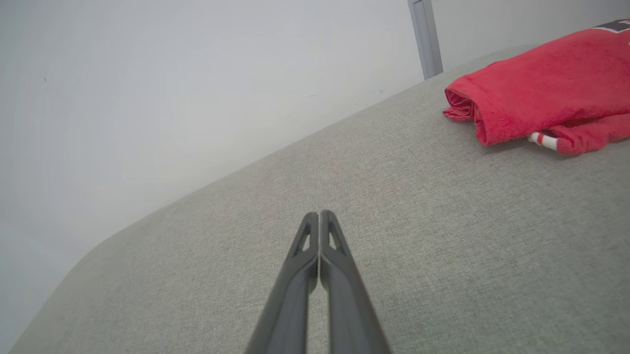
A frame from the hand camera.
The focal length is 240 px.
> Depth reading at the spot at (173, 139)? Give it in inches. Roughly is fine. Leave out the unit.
23
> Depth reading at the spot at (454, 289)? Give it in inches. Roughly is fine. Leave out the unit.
6
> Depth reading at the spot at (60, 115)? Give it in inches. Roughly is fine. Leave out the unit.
20
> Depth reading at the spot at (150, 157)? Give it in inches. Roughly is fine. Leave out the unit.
23
